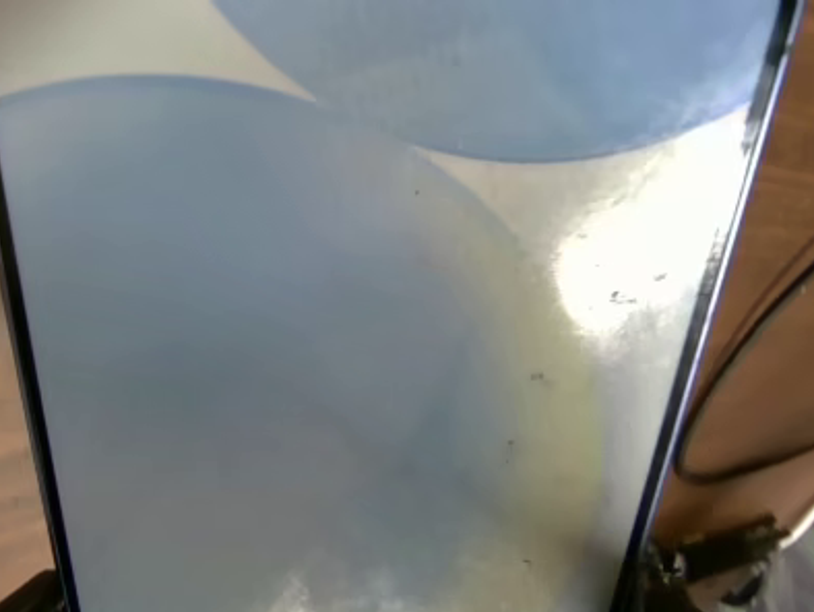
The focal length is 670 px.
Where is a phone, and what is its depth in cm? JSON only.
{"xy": [364, 209], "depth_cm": 6.9}
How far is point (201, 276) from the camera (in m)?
0.07
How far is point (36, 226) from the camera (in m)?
0.07
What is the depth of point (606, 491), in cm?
8.3
